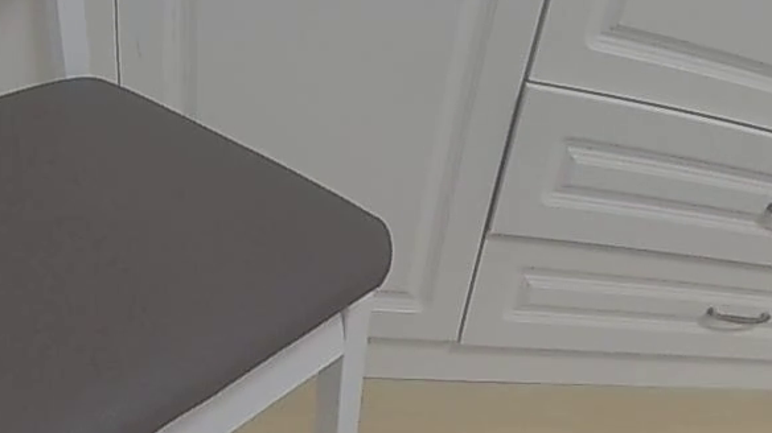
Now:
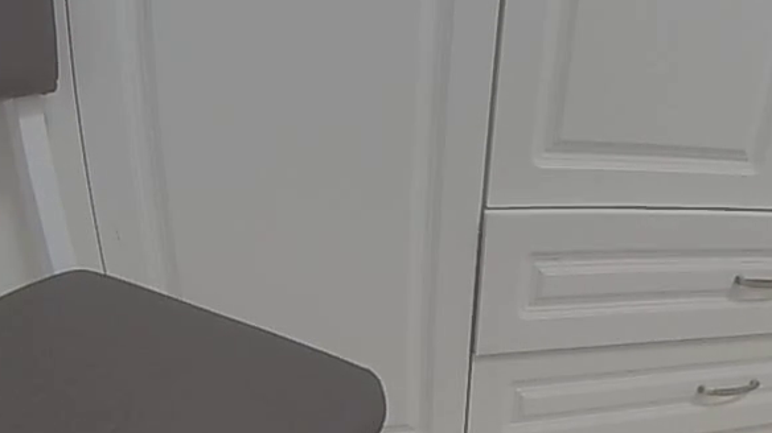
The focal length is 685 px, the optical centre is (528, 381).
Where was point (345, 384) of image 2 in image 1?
[352, 229]
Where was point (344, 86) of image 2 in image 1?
out of view
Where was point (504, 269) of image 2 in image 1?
[535, 149]
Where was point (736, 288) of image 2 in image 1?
[767, 216]
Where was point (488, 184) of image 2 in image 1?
[534, 56]
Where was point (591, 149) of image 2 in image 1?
[648, 41]
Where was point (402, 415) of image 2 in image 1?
[404, 279]
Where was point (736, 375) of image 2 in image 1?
[748, 305]
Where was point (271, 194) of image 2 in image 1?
[306, 29]
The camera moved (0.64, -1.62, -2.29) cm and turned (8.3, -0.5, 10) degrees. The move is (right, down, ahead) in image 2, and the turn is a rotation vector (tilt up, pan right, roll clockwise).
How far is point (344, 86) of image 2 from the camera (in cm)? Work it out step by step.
Same point in image 1: out of view, so can't triangulate
Estimated depth ≈ 61.0 cm
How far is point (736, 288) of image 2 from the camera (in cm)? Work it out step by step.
Same point in image 1: (767, 216)
Lens distortion: too large to triangulate
Estimated depth ≈ 89.3 cm
